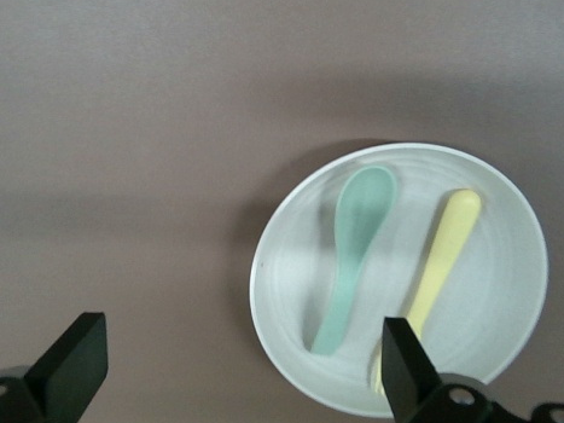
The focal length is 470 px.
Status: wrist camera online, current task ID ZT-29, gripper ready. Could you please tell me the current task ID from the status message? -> The current task ID is ZT-29.
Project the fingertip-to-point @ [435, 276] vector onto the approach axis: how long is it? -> 0.160 m from the fingertips.
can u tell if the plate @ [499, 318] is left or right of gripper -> Right!
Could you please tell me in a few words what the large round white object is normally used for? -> Serving or holding food
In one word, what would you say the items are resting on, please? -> Table
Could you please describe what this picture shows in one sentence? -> A white plate holding a pale green utensil and a pale yellow utensil sits on a plain greyish-brown surface, with black gripper fingers at the bottom edge.
